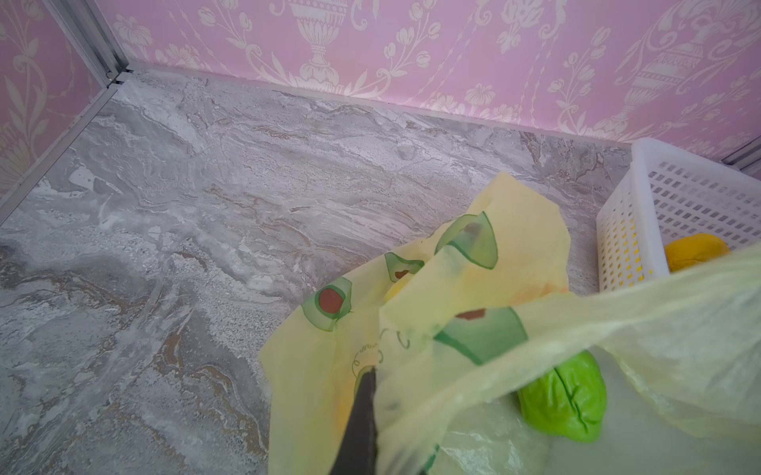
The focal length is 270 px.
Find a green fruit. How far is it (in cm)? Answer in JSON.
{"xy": [564, 401], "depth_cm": 20.9}
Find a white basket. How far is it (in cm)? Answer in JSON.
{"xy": [680, 195], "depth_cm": 34.9}
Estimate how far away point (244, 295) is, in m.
0.262
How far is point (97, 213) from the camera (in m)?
0.278
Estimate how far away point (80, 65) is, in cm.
38.8
